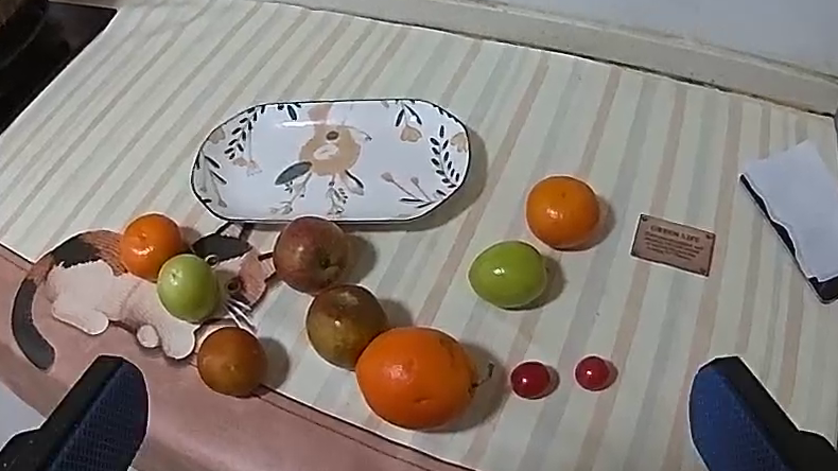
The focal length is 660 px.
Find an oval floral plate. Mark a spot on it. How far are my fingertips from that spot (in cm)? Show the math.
Where the fingertips would meet: pixel (424, 354), depth ≈ 12.9 cm
Oval floral plate: pixel (336, 159), depth ≈ 66.2 cm
Forward = object depth - fingertip depth = 66.2 - 12.9 = 53.3 cm
Right of the fingertips ≈ -8.4 cm
Down from the fingertips ≈ -5.1 cm
Total distance = sqrt(forward^2 + right^2 + down^2) = sqrt(53.3^2 + (-8.4)^2 + (-5.1)^2) = 54.2 cm
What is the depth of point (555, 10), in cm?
73.3
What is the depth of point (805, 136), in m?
0.632
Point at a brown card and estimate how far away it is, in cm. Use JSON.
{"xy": [661, 241], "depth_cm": 56.7}
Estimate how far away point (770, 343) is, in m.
0.486
